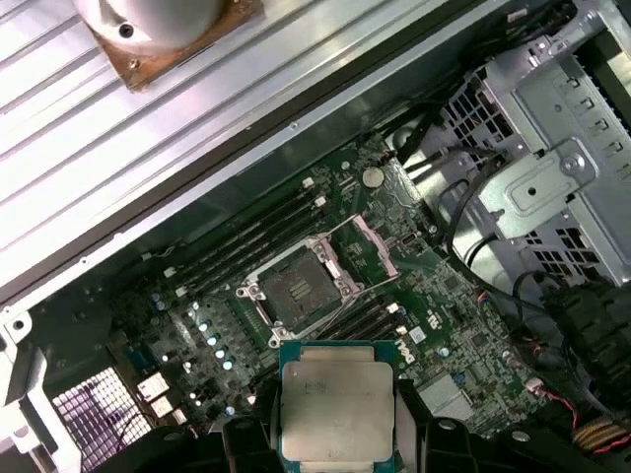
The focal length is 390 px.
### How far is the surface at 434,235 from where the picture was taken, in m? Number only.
0.367

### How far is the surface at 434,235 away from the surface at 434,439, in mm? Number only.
280

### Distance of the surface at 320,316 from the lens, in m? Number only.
0.362

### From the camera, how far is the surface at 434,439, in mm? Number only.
105

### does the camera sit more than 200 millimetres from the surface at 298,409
no

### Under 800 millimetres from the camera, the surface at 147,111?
yes

